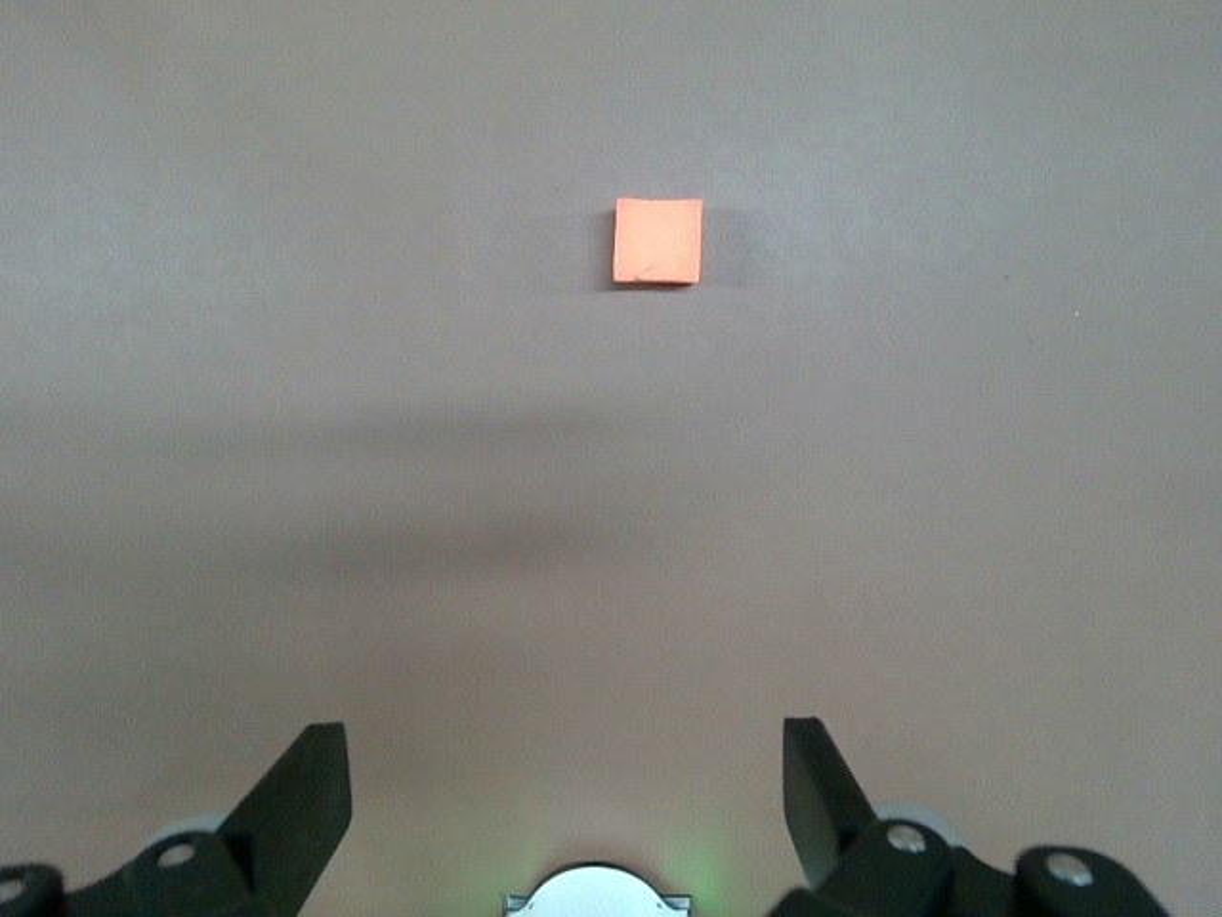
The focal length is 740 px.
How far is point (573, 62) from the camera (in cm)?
56.8
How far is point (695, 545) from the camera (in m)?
0.65
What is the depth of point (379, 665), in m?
0.69
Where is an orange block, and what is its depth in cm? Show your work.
Position in the image: (655, 230)
Opposite edges: (615, 241), (699, 241)
Size in pixels = 699 - 615 = 84 px
True size ≈ 6.5 cm
Distance from the camera = focal length · true size / size in pixels = 740 · 6.5 / 84 = 57.3 cm
